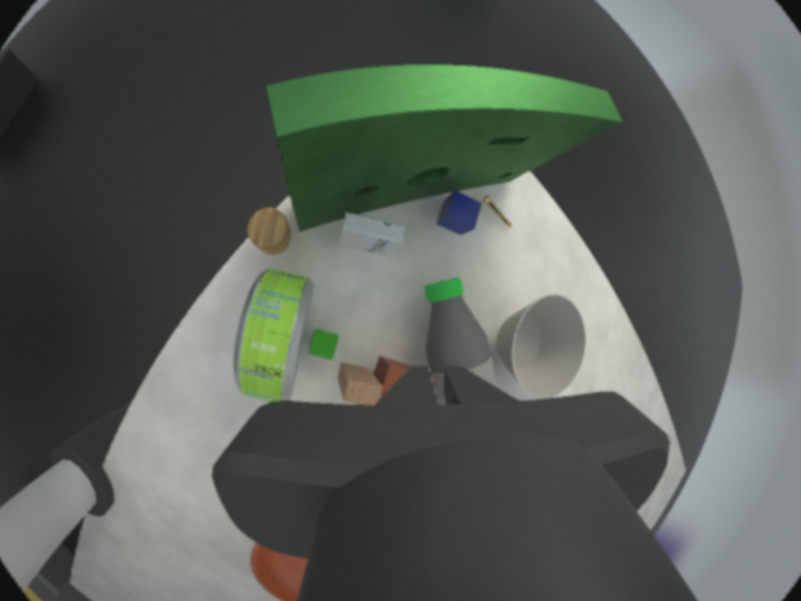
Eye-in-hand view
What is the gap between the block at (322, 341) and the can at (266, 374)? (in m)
0.006

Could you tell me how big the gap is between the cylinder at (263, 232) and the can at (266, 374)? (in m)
0.017

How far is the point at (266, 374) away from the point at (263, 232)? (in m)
0.102

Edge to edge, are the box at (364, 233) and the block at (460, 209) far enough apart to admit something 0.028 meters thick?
yes

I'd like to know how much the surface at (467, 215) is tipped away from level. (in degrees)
1

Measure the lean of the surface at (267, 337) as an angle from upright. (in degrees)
84

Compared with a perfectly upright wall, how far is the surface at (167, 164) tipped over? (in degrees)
90

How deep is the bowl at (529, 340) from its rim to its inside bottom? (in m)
0.048

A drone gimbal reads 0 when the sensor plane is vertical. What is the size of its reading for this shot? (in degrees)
74

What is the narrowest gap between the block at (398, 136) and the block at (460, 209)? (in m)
0.005

